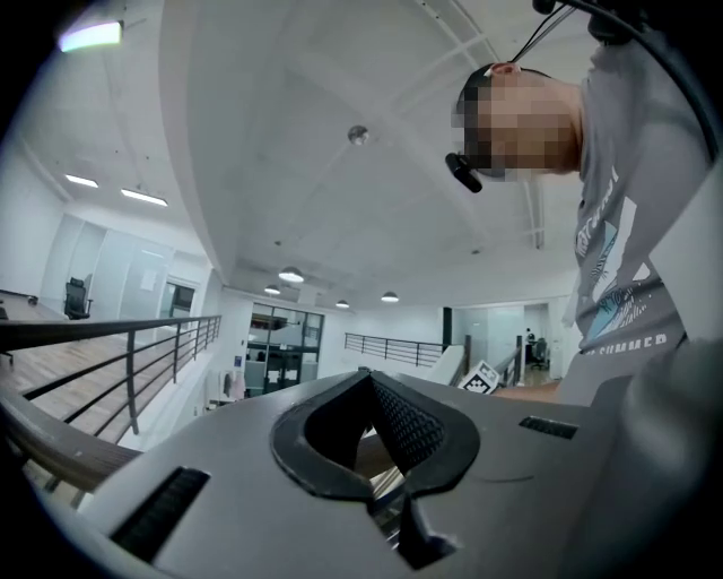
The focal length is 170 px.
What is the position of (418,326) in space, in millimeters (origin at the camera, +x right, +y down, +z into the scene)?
(2029, 1488, 6392)

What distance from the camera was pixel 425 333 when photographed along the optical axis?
6.119 meters

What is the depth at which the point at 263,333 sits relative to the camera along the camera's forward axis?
717.9 cm

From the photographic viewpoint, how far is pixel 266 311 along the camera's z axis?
742.0cm

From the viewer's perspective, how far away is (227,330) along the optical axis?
5924mm

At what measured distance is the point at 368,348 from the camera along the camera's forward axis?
26.008 ft

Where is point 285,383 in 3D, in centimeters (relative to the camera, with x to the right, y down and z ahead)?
(-397.5, 472.3, 731.1)

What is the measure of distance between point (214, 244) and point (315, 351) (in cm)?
755.7

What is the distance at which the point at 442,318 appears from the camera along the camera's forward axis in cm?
576.0

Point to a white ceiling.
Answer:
(284,137)

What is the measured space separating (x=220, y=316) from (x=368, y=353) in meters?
6.784

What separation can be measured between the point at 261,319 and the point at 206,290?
4.243 metres

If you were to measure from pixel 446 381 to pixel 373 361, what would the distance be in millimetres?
4316

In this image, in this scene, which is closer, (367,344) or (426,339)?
(426,339)

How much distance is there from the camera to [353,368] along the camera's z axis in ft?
29.983

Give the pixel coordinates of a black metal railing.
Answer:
(133, 361)

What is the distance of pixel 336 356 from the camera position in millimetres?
9042
